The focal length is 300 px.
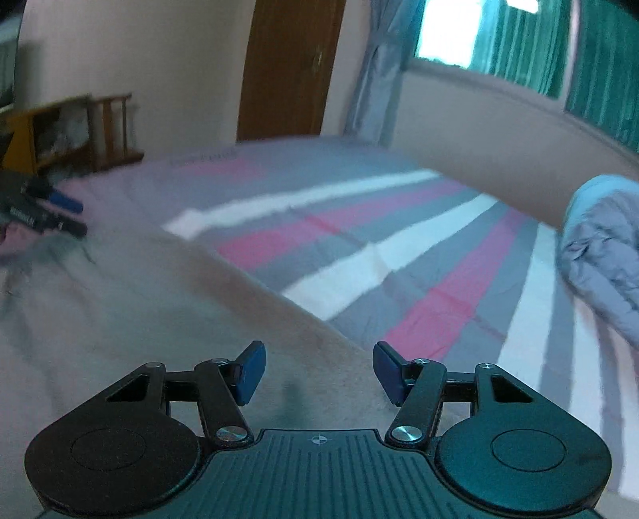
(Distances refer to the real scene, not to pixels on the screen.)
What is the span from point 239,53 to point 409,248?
230.2cm

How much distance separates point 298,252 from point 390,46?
138.3 centimetres

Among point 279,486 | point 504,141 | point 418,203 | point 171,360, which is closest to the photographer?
point 279,486

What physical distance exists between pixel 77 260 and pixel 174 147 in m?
2.059

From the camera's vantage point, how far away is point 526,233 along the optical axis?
1.334 feet

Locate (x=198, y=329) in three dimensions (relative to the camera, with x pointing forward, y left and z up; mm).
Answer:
(174, 79, -34)

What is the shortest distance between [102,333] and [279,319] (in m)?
0.123

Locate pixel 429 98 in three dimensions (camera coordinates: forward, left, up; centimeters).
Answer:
(117.0, -51.0, 84.6)

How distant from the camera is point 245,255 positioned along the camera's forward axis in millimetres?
244

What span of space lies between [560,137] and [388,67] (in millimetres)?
857

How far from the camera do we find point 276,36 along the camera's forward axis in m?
1.490

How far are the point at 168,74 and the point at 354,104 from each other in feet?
4.341

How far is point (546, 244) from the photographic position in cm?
39.1

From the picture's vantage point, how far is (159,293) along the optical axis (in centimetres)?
19.1

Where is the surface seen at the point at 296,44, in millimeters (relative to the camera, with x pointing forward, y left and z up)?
(1432, 164, 1438)

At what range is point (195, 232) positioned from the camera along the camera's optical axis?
0.854ft

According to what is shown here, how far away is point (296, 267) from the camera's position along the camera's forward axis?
0.240 metres

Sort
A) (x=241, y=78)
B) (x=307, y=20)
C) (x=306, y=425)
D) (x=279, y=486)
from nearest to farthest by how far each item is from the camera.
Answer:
(x=279, y=486)
(x=306, y=425)
(x=307, y=20)
(x=241, y=78)

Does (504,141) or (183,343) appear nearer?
(183,343)

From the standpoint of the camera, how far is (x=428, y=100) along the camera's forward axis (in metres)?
1.176

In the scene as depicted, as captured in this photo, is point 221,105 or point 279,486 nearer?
point 279,486

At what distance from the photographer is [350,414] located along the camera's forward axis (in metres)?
0.131

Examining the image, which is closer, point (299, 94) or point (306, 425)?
point (306, 425)
